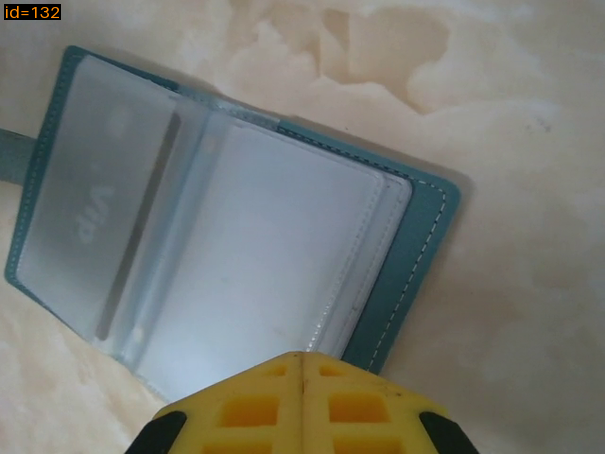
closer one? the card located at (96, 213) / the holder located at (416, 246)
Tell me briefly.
The holder.
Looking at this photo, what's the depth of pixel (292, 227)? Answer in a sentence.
It's roughly 109 millimeters from the lens.
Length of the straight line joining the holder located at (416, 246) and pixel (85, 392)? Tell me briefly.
142 millimeters or so.
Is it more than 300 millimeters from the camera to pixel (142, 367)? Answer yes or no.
no
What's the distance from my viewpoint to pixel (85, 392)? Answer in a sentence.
I'd estimate 149 millimeters.
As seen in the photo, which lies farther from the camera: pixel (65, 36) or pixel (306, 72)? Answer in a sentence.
The more distant is pixel (65, 36).
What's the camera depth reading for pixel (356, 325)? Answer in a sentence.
It's about 103 millimeters away.
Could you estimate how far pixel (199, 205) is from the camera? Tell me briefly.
Roughly 119 millimeters from the viewpoint.
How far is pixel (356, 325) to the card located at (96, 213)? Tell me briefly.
Just about 100 millimeters.
